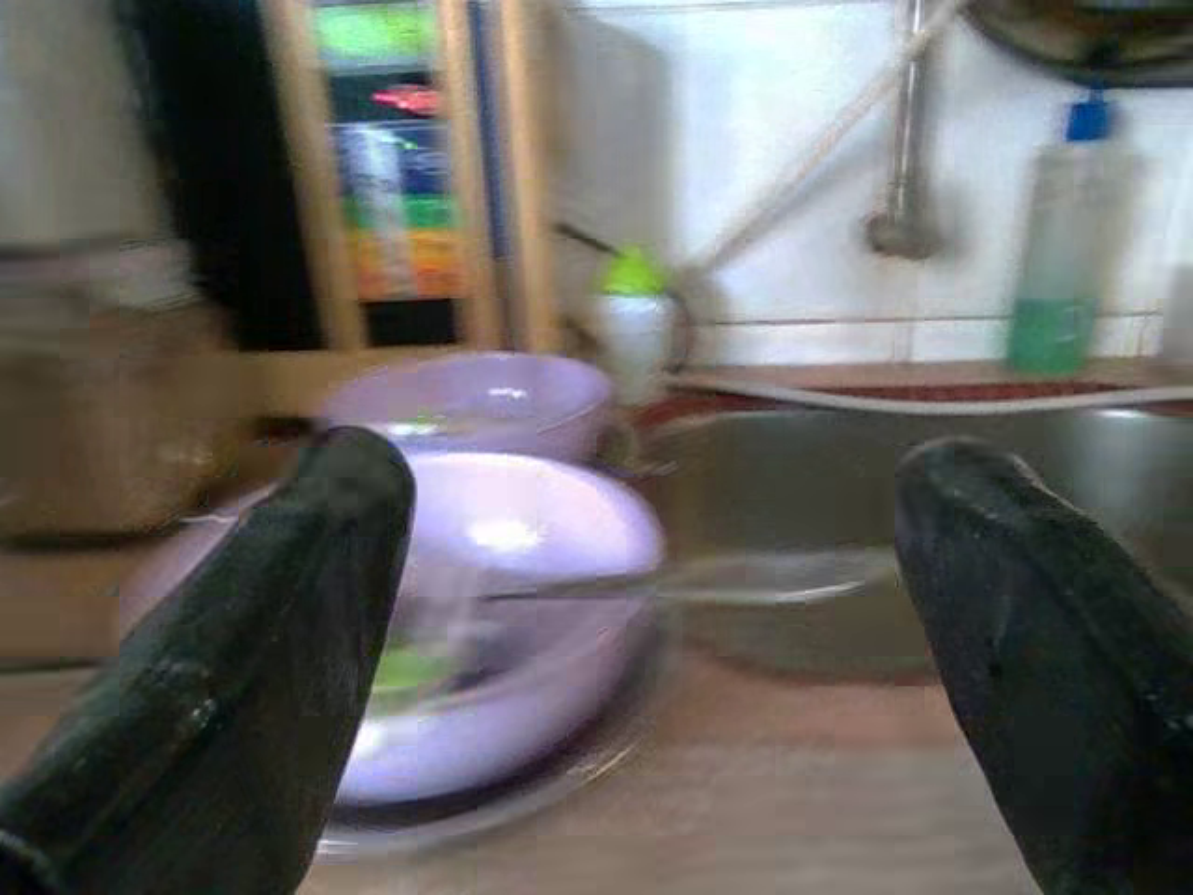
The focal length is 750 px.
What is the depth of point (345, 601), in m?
0.077
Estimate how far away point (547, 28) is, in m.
0.559
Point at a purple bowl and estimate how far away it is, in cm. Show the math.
Position in the image: (541, 405)
Endpoints: (332, 395), (611, 411)
Span in pixels = √((611 - 332)² + (411 - 395)²) = 279 px
True span ≈ 14.6 cm
Distance from the camera = focal length · true span / span in pixels = 750 · 14.6 / 279 = 39.2 cm
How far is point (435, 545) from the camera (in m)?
0.287
